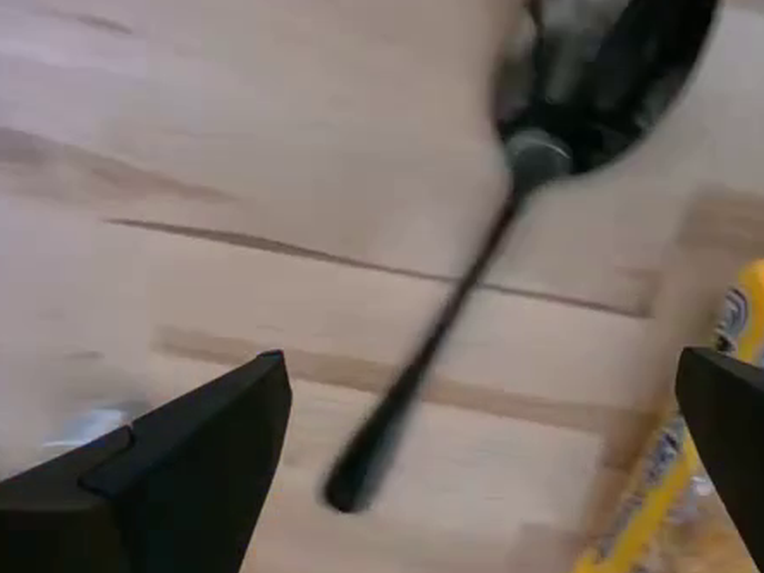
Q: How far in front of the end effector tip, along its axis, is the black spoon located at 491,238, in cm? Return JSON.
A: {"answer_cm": 6.5}
